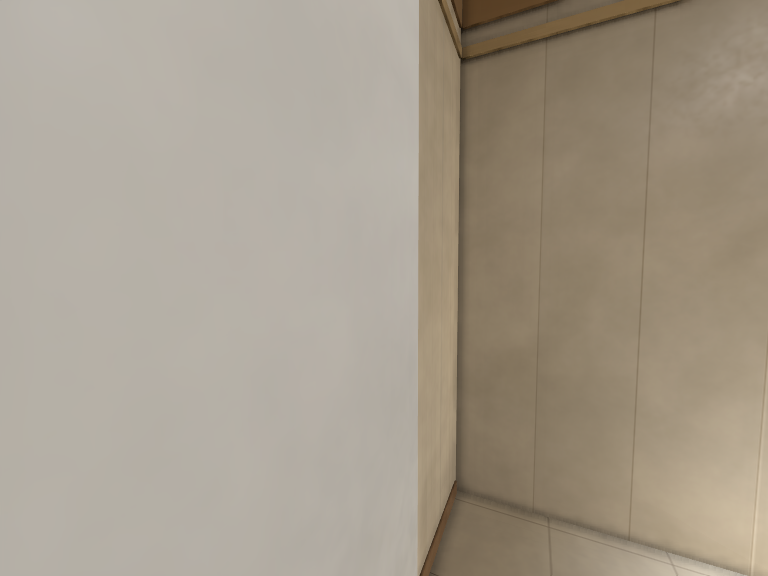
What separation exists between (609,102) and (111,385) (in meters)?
1.412

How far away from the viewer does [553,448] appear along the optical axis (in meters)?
1.186

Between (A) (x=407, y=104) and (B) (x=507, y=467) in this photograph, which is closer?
(A) (x=407, y=104)

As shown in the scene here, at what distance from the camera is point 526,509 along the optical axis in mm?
1240

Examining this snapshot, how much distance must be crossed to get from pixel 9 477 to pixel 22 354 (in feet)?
0.085

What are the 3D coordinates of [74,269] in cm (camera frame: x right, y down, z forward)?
(-7.4, -0.4, 7.6)

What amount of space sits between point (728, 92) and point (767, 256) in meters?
0.488

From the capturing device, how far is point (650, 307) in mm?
1037

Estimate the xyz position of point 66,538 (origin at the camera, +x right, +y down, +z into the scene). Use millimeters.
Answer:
(-76, 60, 76)

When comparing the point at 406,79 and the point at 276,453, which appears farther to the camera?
the point at 406,79

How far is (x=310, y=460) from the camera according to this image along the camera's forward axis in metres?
0.160

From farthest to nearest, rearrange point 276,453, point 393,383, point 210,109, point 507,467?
point 507,467 → point 393,383 → point 276,453 → point 210,109

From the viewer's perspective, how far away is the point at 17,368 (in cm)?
6.8

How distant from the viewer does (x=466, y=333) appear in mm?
1296

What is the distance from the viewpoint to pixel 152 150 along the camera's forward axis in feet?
0.298

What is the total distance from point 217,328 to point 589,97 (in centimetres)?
138.1

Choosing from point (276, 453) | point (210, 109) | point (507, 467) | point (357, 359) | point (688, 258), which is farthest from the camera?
point (507, 467)

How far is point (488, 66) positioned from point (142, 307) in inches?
57.58

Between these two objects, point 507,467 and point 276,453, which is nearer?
point 276,453

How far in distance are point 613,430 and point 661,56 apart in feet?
3.984

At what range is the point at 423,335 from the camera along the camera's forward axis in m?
0.904

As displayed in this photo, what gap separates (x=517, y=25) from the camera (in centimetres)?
114.8

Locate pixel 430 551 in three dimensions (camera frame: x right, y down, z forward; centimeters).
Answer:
(14.5, 82.4, 99.9)
